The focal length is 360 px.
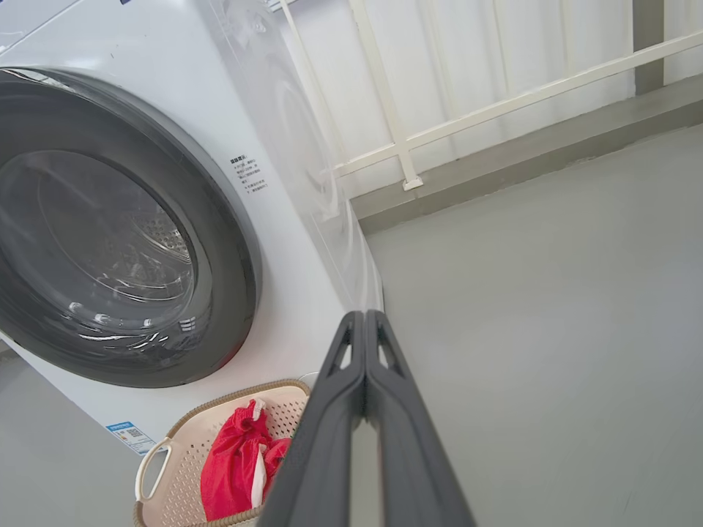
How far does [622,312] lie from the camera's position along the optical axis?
2.204ft

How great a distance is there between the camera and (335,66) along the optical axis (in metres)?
1.35

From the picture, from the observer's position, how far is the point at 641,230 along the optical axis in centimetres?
84.5

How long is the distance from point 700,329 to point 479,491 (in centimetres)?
46.7

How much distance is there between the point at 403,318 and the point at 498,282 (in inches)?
9.89

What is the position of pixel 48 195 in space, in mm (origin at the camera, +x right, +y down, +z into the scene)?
(-448, -100, 526)

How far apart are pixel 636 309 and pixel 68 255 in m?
1.02

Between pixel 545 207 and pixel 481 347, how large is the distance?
1.967ft

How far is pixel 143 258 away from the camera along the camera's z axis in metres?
0.58

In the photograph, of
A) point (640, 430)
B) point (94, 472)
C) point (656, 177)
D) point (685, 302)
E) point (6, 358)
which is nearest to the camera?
point (640, 430)

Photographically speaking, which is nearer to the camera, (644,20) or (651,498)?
(651,498)

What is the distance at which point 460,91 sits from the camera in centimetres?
140.0

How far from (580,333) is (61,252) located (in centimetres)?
93.6

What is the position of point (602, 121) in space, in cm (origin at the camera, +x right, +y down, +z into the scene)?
(89.2, -50.9, 130.3)

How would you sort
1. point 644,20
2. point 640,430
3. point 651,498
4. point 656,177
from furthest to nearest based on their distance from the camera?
point 644,20 > point 656,177 > point 640,430 > point 651,498

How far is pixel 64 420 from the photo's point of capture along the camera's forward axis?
3.670ft

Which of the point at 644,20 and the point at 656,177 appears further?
the point at 644,20

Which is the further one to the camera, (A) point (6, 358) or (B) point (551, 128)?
(A) point (6, 358)

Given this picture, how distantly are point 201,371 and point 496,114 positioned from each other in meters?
1.28

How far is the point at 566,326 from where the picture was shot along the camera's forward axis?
0.69m

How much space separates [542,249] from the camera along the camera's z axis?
0.94 meters

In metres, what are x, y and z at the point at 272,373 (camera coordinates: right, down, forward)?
(-0.147, 0.203, 0.647)

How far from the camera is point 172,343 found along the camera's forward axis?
0.58 metres
